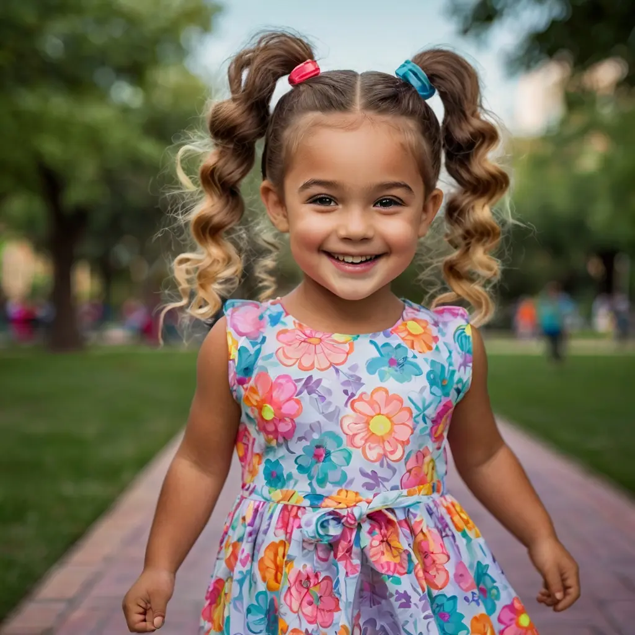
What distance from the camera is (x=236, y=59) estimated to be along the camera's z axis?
2107 millimetres

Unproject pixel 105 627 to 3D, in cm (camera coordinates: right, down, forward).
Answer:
(-78, 113, 327)

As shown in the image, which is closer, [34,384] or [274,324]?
[274,324]

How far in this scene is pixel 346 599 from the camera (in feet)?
5.76

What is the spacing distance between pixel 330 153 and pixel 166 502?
2.75ft

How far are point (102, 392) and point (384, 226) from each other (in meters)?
10.5

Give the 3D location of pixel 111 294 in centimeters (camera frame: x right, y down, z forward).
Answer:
(-1243, -137, 5400)

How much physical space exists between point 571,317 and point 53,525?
31324 mm

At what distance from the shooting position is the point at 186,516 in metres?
1.96

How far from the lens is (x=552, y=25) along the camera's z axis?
242 inches

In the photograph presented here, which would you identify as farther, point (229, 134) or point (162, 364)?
point (162, 364)

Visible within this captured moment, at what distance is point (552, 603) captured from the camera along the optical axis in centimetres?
205

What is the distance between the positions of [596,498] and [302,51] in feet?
13.0

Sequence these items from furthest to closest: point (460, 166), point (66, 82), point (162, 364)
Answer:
point (162, 364) > point (66, 82) > point (460, 166)

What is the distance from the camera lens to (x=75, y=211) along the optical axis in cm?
2223

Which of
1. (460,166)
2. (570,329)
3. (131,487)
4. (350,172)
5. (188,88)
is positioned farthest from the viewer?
(570,329)

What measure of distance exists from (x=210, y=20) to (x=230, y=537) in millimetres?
18755

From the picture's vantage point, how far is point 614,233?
29094 millimetres

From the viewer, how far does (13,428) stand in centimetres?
827

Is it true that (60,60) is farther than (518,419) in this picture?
Yes

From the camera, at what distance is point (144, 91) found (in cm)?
1738

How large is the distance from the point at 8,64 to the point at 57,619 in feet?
20.7

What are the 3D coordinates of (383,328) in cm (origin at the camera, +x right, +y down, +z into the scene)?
(15, 3, 197)
